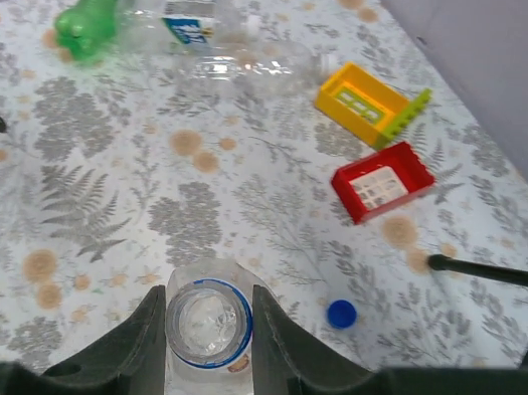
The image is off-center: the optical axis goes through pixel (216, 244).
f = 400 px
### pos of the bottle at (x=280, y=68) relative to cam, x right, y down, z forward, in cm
(9.0, -24.9, 55.6)

